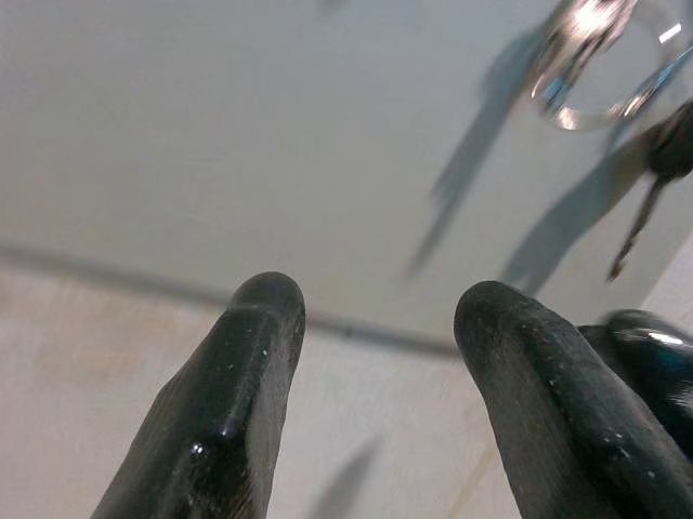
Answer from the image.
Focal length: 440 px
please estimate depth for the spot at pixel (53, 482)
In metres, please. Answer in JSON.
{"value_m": 0.20}
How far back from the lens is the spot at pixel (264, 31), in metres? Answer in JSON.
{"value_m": 0.14}
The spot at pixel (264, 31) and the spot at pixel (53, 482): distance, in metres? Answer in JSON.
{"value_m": 0.21}
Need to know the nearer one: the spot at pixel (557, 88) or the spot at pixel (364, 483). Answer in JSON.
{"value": "spot at pixel (557, 88)"}
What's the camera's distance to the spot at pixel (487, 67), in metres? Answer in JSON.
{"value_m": 0.16}
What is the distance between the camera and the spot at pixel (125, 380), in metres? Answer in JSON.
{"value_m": 0.19}
